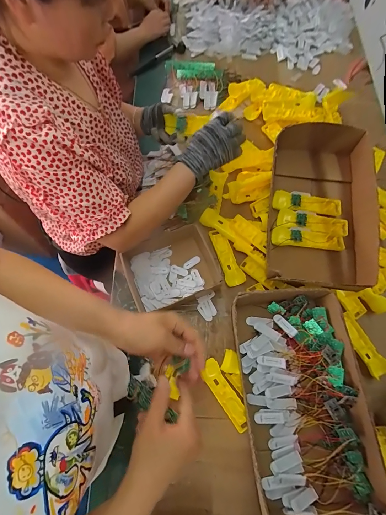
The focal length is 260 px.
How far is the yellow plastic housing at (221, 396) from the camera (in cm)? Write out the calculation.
Endpoints: (205, 363), (246, 429)
Physical span ≈ 17.7 cm
Span in pixels = √((246 − 205)² + (429 − 363)²) = 78 px
Depth = focal length × physical span / span in pixels = 260 × 17.7 / 78 = 59.0 cm
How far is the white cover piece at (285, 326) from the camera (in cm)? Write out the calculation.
Endpoints: (274, 315), (295, 336)
Physical span ≈ 6.8 cm
Span in pixels = √((295 − 274)² + (336 − 315)²) = 30 px
Depth = focal length × physical span / span in pixels = 260 × 6.8 / 30 = 58.9 cm
